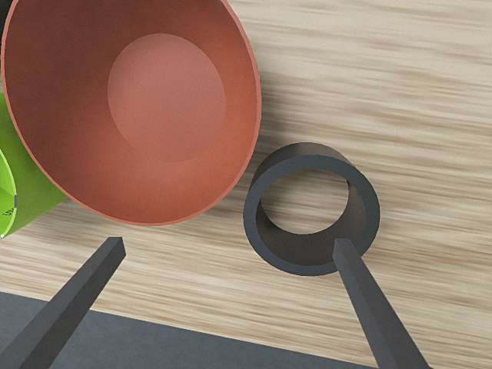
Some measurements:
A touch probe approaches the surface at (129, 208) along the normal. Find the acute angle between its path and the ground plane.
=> 10 degrees
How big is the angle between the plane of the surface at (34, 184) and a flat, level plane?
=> 88 degrees
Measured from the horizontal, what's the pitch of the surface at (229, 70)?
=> 45 degrees
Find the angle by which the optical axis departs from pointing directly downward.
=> 20 degrees
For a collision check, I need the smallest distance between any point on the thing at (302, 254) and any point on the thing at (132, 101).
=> 1 centimeter
